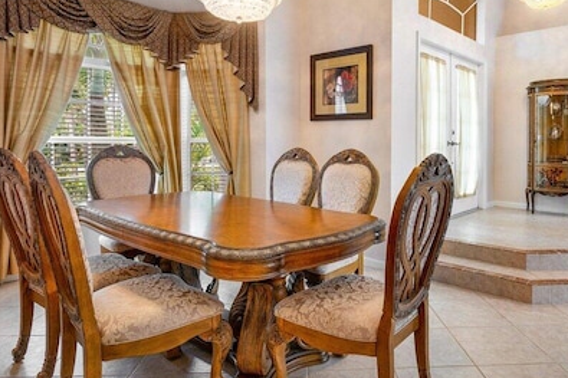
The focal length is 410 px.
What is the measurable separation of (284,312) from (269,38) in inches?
114

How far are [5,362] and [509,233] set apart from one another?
3.89 meters

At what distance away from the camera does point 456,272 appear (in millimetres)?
3306

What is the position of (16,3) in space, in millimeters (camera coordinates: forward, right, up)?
(3287, -2019, 1433)

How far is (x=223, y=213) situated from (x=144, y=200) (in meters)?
0.77

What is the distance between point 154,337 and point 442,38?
3.92 metres

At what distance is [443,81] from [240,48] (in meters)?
2.23

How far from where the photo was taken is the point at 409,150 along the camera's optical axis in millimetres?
3758

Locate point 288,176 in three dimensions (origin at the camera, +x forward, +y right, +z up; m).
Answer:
(3.12, 0.05, 0.11)

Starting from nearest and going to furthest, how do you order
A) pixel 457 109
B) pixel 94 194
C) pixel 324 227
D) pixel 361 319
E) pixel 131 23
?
1. pixel 361 319
2. pixel 324 227
3. pixel 94 194
4. pixel 131 23
5. pixel 457 109

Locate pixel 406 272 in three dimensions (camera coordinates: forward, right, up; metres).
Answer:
(1.56, 0.47, -0.31)

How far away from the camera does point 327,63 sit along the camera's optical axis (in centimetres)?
394

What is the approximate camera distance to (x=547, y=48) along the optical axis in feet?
15.6

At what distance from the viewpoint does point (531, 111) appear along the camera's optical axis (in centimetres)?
472

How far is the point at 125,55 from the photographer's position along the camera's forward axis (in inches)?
161

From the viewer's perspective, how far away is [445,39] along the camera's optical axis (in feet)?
13.7

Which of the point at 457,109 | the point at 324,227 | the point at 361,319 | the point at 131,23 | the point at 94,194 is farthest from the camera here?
the point at 457,109

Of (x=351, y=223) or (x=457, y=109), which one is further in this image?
(x=457, y=109)

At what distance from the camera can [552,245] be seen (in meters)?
3.36

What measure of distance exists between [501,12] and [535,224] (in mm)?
3120

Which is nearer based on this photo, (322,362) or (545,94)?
(322,362)

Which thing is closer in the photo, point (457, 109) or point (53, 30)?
point (53, 30)

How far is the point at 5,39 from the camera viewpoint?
129 inches
